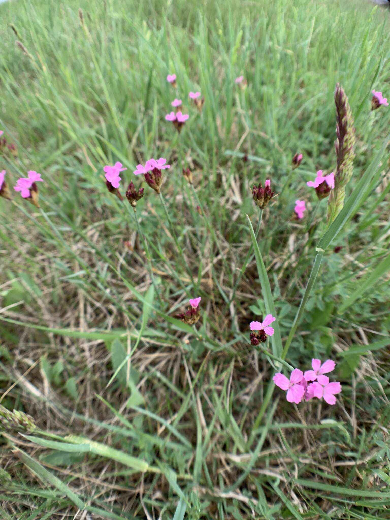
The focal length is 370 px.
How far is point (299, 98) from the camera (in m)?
0.432
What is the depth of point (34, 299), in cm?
40.1
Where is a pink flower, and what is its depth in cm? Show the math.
Position in the image: (291, 385)
Edges: (279, 372), (301, 400)
Apparent size = √((301 − 279)² + (400 − 372)²) = 36 px
Physical size ≈ 2.2 cm
Distance from the camera = focal length × physical size / apparent size = 370 × 2.2 / 36 = 22.6 cm
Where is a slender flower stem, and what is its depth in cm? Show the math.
Position in the image: (144, 247)
Edges: (125, 200), (161, 302)
Apparent size = √((161 − 125)² + (302 − 200)²) = 108 px
Physical size ≈ 8.2 cm
Distance from the camera = focal length × physical size / apparent size = 370 × 8.2 / 108 = 28.1 cm
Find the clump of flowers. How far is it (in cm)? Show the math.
Position in the image: (308, 387)
Edges: (276, 385), (338, 382)
Apparent size = √((338 − 276)² + (385 − 382)²) = 62 px
Physical size ≈ 3.8 cm
Distance from the camera = focal length × physical size / apparent size = 370 × 3.8 / 62 = 22.7 cm
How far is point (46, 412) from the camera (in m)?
0.337
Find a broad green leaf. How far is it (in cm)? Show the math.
Position in the image: (266, 293)
Edges: (247, 215), (279, 356)
Apparent size = √((279 − 247)² + (356 − 215)²) = 145 px
Physical size ≈ 9.5 cm
Distance from the camera = focal length × physical size / apparent size = 370 × 9.5 / 145 = 24.2 cm
